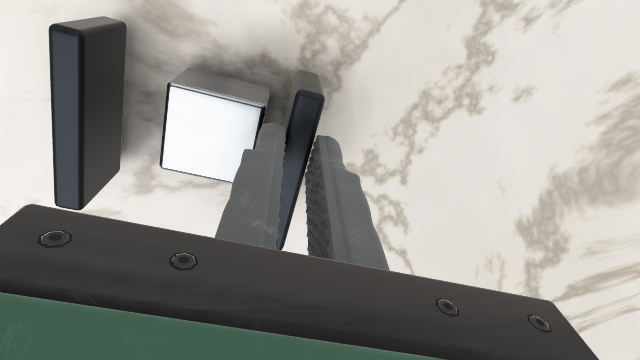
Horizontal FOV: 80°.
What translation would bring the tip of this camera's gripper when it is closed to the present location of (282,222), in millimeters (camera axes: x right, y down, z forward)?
(-8, 36, 15)

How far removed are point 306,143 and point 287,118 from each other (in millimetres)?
21

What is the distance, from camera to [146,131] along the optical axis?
0.238m

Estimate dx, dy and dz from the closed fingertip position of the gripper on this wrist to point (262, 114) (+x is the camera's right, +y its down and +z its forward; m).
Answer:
(-0.018, -0.021, 0.013)

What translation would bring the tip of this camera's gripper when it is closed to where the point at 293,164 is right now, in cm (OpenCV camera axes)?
(-0.1, 0.6, 0.0)

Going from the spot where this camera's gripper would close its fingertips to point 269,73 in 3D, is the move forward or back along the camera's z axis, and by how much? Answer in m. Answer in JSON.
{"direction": "forward", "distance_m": 0.042}

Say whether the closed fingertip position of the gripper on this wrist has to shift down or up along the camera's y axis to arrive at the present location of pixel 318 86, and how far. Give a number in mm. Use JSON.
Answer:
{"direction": "up", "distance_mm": 32}

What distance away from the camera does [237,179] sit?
120 mm

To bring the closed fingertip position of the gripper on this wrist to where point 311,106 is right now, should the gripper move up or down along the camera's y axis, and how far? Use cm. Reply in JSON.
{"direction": "up", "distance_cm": 2.0}

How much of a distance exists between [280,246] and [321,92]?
85 mm

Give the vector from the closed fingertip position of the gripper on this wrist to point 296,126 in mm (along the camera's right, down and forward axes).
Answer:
(1, -12, -8)

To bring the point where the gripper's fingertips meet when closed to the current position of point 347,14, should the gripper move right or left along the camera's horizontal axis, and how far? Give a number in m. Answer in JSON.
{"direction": "right", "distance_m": 0.027}

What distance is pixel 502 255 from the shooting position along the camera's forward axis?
0.300 meters

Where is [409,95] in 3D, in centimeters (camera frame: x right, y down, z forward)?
(5.6, -5.3, 23.8)

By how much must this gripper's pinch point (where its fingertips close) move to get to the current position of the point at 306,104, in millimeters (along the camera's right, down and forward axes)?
(6, -21, -13)

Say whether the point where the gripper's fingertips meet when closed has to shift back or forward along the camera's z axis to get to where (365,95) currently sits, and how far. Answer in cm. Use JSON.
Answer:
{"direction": "forward", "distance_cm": 5.1}

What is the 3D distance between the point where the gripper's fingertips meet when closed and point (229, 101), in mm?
44

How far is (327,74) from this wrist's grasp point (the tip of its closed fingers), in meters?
0.069

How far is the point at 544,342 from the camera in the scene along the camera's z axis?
0.073 metres
